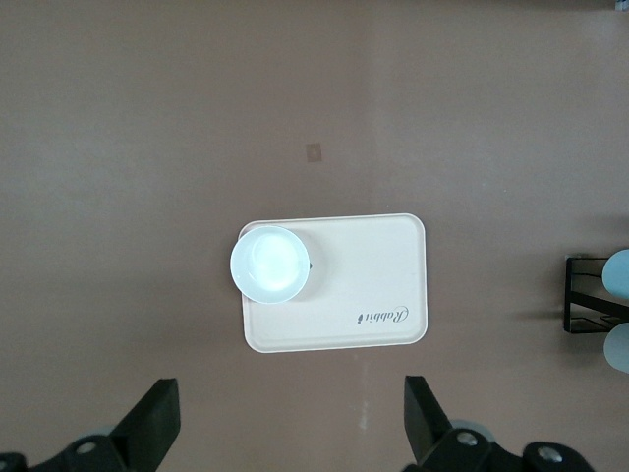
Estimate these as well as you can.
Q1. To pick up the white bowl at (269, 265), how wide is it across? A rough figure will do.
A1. 12 cm.

